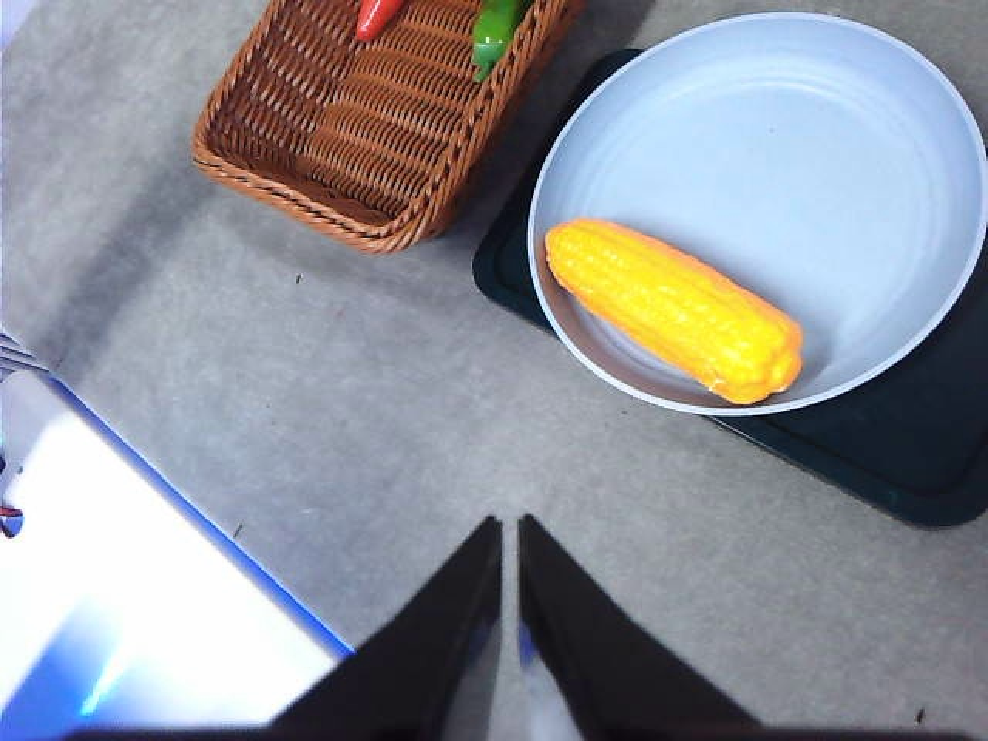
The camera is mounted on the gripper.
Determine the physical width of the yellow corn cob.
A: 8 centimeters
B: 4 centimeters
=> B: 4 centimeters
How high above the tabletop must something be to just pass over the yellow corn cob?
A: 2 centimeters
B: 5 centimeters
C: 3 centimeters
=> B: 5 centimeters
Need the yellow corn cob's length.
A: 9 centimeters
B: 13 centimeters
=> B: 13 centimeters
